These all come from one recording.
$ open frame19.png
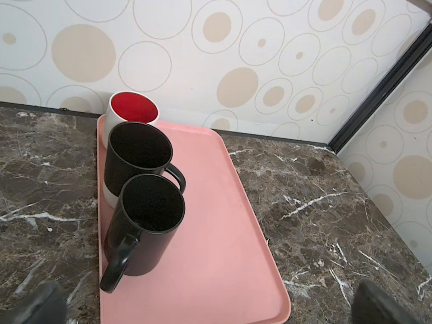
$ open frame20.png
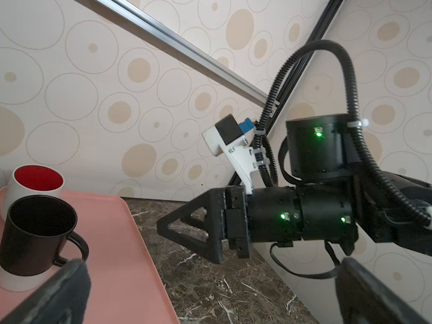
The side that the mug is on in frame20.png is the left.
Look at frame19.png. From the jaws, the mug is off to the left as seen in the photo.
